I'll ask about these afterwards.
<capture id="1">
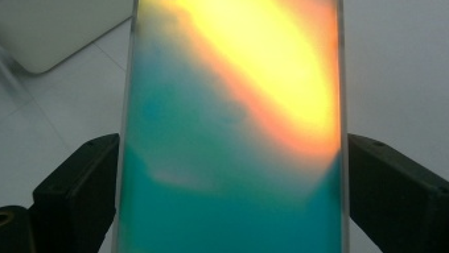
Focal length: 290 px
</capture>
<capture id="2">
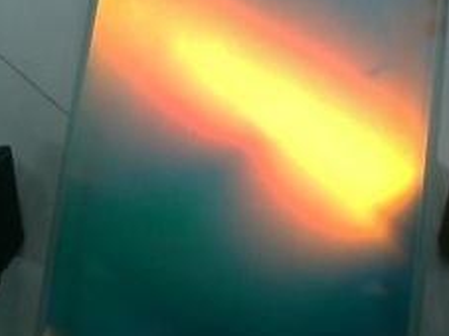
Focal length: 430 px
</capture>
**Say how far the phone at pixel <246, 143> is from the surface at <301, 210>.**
Roughly 1.8 centimetres in a straight line.

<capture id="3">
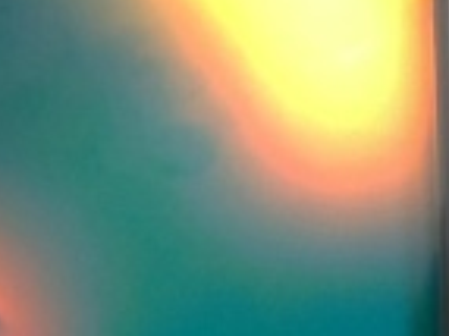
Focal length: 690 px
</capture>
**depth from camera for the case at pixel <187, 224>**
Around 8.1 centimetres.

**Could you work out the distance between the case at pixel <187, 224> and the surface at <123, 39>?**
~2.4 centimetres

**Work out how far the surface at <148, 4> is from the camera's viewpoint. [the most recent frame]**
It's roughly 8.4 centimetres from the lens.

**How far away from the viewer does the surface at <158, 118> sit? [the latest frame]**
8.2 centimetres or so.

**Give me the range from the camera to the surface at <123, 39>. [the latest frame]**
The surface at <123, 39> sits about 8.3 centimetres away.

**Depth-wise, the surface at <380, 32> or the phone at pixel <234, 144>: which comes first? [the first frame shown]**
The closer one is the phone at pixel <234, 144>.

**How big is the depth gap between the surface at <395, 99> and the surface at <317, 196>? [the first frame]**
Close to 16.7 centimetres.

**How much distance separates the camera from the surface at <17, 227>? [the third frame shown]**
Maybe 7.8 centimetres.

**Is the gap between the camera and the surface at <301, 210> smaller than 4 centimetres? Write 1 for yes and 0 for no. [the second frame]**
0

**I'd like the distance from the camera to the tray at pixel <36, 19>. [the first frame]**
26.8 centimetres from the camera.

